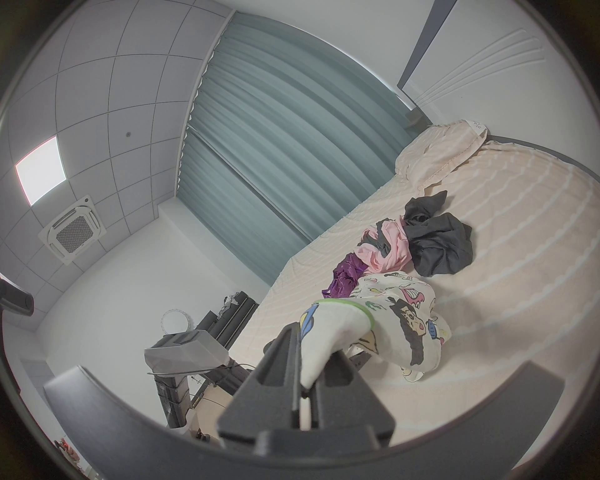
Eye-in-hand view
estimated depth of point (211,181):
2.22m
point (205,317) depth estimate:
2.23m
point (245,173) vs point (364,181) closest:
Point (364,181)
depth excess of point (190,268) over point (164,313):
0.63m
